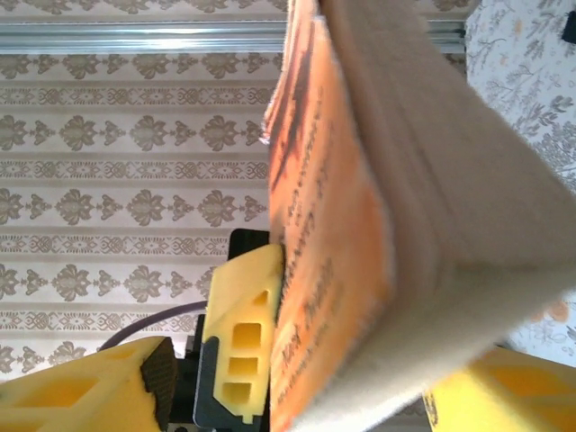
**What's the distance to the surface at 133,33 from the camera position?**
65.0 cm.

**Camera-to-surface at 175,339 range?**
60.8 cm.

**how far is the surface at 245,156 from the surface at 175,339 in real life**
34.9 cm.

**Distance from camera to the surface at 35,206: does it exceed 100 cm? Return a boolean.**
False

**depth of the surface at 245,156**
65.5 cm.

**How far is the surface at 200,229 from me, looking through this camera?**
65.0 cm.

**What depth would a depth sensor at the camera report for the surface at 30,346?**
65.1 cm.

